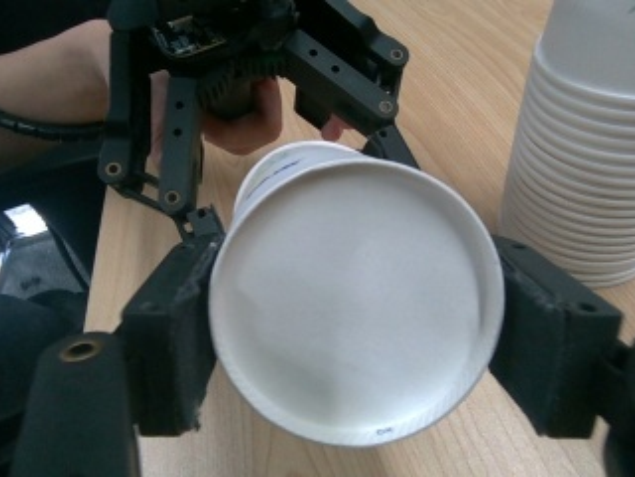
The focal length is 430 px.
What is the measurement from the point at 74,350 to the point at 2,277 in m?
1.406

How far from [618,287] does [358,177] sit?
188 mm

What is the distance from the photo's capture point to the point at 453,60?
0.367 metres

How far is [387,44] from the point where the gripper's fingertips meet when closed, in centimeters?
10.2

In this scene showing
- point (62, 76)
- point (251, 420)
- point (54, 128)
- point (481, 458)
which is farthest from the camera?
point (54, 128)

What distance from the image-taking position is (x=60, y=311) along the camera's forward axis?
0.337m

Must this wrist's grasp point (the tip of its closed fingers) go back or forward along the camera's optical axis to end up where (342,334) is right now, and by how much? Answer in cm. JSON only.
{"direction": "back", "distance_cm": 3.3}

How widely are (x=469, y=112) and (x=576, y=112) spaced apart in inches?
6.63

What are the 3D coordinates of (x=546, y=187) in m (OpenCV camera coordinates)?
(0.096, -0.021, 0.181)

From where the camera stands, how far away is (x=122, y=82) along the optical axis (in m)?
0.150

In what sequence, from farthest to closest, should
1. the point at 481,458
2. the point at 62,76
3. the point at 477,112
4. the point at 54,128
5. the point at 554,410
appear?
the point at 477,112
the point at 54,128
the point at 62,76
the point at 481,458
the point at 554,410

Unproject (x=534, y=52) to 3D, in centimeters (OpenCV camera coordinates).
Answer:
(8.4, -7.2, 16.7)

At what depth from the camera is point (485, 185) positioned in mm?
262

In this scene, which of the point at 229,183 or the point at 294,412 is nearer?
the point at 294,412

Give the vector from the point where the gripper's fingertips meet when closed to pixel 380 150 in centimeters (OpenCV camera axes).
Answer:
(1.6, -3.9, 4.5)

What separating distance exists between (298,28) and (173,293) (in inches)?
4.95

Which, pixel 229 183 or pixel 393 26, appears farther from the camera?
pixel 393 26

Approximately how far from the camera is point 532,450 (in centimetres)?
16.5

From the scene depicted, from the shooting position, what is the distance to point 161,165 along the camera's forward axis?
0.147 m

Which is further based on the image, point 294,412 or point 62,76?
point 62,76

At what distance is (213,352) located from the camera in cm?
8.4

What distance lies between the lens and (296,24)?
0.523 feet

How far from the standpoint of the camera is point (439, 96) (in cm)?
33.4

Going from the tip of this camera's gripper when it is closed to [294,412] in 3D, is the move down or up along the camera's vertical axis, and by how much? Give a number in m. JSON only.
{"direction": "down", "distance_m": 0.026}

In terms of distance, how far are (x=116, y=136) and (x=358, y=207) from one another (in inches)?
4.32

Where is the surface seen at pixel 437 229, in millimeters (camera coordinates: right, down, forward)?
(22, -2, 79)
